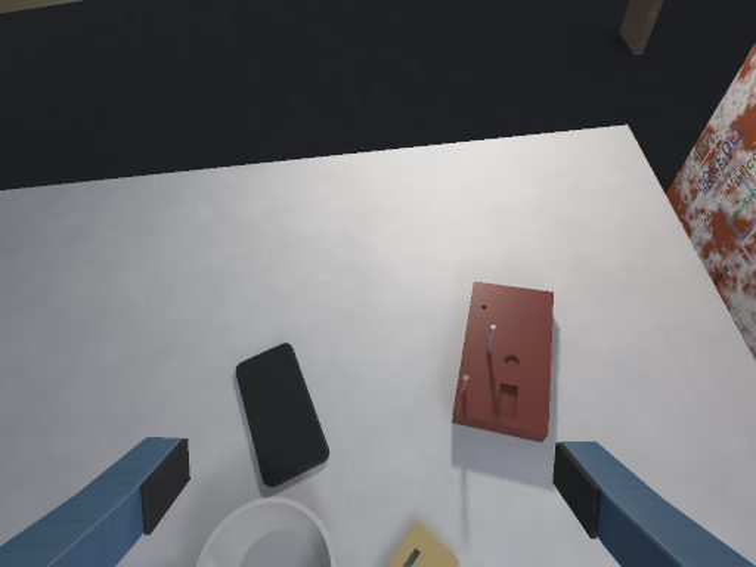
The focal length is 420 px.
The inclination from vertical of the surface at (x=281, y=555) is 90 deg.
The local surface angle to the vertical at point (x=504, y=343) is 90 deg.
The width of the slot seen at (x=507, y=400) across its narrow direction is 1.8 cm.
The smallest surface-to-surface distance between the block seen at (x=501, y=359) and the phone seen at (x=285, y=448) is 13.4 cm.
